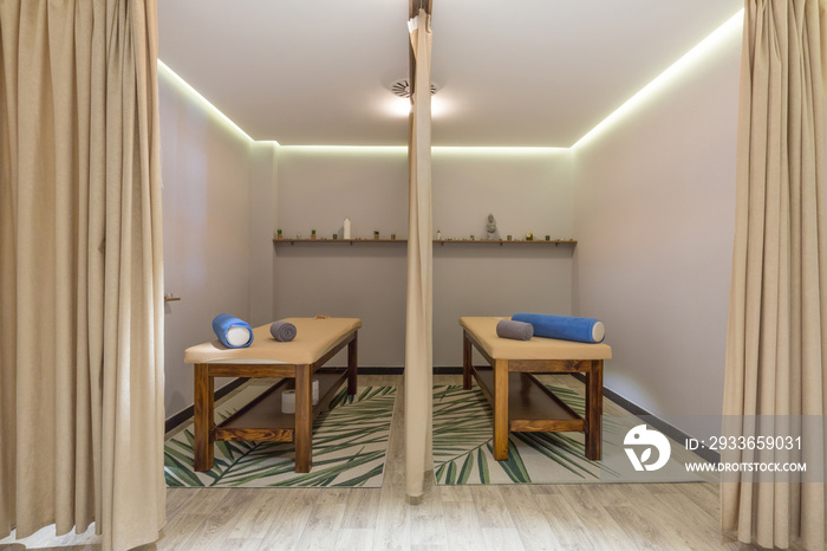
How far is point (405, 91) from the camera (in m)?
2.902
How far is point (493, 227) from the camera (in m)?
4.387
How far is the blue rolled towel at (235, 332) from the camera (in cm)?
217.8
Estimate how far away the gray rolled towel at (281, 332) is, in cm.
233.4
